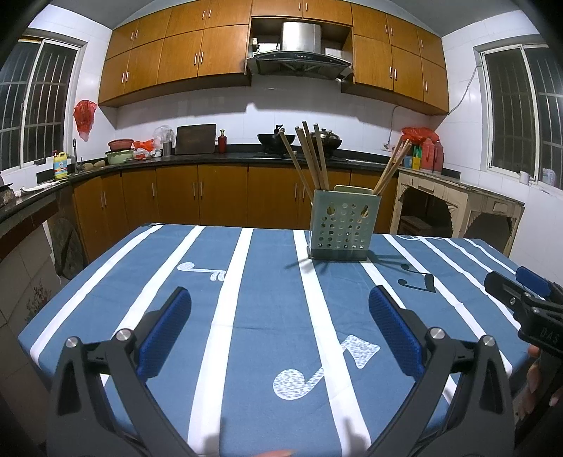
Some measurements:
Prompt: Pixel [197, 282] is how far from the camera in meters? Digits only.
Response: 0.334

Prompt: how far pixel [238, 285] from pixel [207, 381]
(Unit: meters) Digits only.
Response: 0.179

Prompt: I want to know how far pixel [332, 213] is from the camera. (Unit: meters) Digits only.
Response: 0.401

